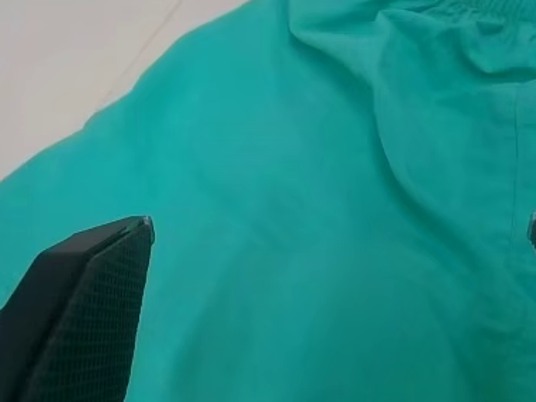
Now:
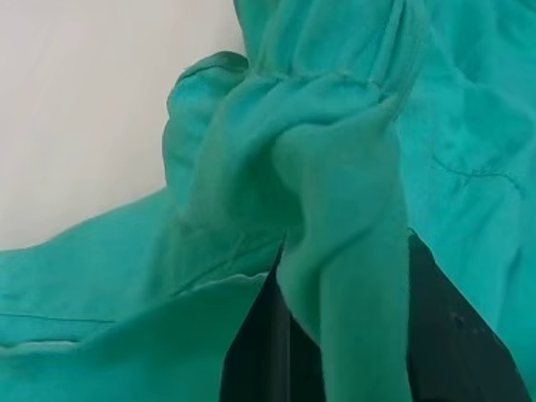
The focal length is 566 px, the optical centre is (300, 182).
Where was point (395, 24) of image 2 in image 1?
moved
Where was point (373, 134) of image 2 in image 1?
moved
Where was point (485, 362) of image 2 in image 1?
on the gripper
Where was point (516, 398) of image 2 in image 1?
on the gripper
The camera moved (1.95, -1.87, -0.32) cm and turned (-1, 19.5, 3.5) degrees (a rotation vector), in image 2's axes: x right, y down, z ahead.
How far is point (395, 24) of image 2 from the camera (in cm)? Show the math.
In image 1: it moved, so can't triangulate
Depth ≈ 8.0 cm
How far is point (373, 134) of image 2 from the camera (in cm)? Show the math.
In image 1: it moved, so can't triangulate
Depth ≈ 6.5 cm
